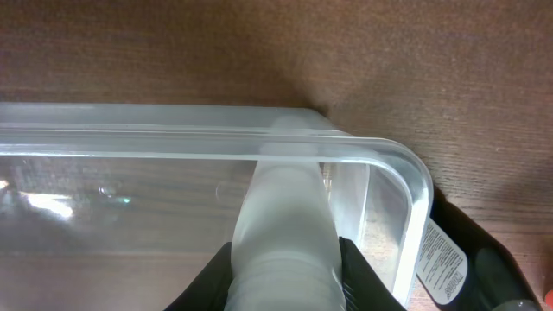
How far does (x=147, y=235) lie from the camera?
208 millimetres

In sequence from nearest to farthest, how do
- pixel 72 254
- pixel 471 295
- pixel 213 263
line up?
pixel 213 263 < pixel 471 295 < pixel 72 254

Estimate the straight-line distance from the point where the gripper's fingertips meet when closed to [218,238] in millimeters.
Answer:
126

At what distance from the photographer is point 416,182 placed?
104 millimetres

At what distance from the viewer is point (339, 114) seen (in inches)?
7.01

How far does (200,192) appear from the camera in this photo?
0.643ft

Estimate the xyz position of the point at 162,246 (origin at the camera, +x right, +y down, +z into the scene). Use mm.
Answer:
(-84, 70, 212)

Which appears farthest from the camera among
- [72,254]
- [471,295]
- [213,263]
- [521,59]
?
[72,254]

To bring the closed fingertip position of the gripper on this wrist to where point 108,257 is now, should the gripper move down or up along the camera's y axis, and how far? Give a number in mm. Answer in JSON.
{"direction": "down", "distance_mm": 44}

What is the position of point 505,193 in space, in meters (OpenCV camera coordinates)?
(0.167, 0.028, 0.201)

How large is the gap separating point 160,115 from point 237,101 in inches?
1.85

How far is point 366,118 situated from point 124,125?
0.147 m

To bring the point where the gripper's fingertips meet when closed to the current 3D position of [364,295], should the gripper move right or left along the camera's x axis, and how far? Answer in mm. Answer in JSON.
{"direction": "right", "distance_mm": 21}

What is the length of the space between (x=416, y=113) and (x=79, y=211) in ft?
0.790

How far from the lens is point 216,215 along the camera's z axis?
0.665 feet

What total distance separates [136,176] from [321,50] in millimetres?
146

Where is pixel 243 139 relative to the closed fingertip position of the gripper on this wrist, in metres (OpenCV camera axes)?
(-0.011, -0.040, 0.009)

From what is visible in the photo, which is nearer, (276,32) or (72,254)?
(276,32)

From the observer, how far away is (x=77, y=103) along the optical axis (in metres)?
0.172

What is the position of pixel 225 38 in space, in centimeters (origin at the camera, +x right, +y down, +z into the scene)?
(-2.8, -6.7, 16.1)

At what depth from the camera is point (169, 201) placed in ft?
0.650

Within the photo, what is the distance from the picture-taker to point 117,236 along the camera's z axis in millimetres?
208

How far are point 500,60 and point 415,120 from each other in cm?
5.9

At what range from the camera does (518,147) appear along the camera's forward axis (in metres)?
0.188

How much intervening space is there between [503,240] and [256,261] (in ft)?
0.761

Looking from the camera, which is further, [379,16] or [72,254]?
[72,254]
